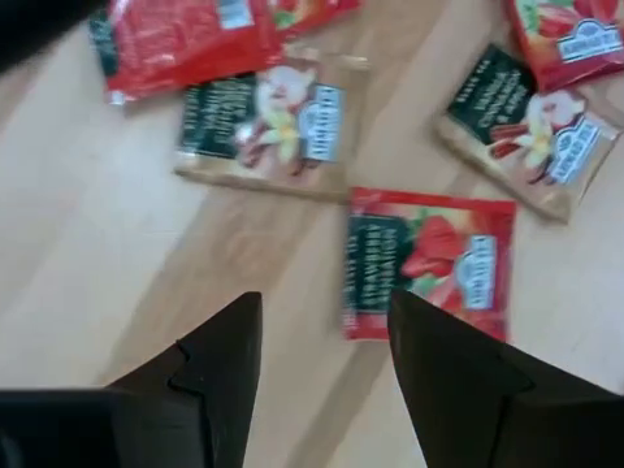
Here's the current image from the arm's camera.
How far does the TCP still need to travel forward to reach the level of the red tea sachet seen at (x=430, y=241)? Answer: Roughly 0.078 meters.
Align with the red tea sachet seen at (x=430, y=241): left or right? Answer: Easy: right.
